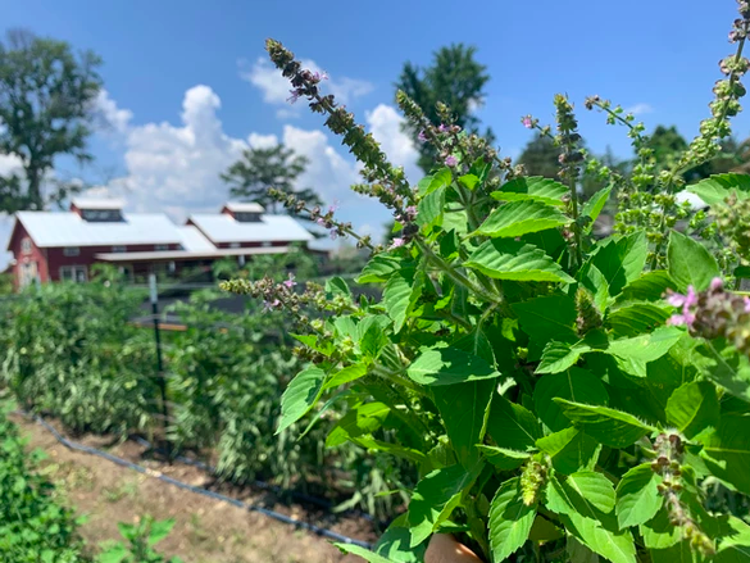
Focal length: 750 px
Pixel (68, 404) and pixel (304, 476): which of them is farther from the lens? pixel (68, 404)
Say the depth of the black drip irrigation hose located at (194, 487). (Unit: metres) 5.20 m
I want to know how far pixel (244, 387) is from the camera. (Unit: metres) 5.13 m
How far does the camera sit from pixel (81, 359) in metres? 5.99 m
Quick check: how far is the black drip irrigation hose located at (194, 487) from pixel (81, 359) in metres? 1.56 m
